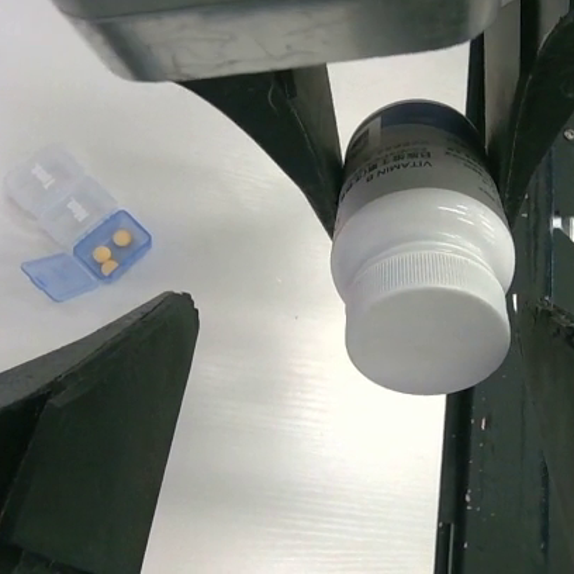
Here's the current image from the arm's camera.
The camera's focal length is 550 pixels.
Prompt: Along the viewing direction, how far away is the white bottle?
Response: 5.1 in

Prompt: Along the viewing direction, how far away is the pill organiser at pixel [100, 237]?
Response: 13.1 in

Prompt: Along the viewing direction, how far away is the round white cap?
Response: 5.0 in

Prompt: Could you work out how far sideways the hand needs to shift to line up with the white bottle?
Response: right by 0.6 in

